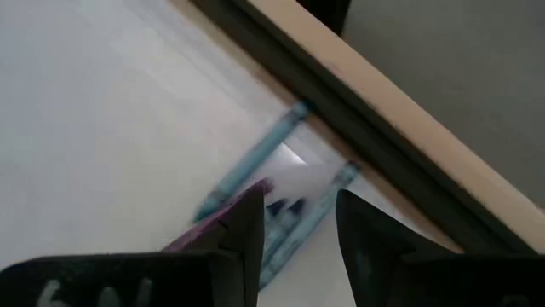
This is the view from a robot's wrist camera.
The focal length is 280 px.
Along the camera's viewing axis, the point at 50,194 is 176 millimeters out.
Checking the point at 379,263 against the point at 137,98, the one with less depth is the point at 379,263.
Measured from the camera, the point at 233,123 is 168 millimeters away.
